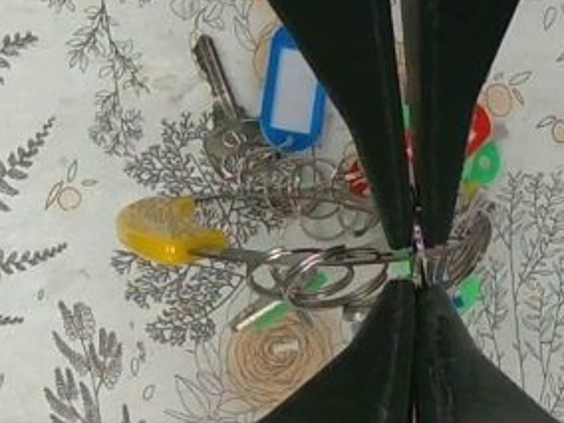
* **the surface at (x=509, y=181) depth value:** 11.6 inches
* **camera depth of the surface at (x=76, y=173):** 11.0 inches
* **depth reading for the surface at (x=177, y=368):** 11.1 inches
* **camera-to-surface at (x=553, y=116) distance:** 11.7 inches
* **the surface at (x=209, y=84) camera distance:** 11.2 inches
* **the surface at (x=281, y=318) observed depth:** 11.2 inches
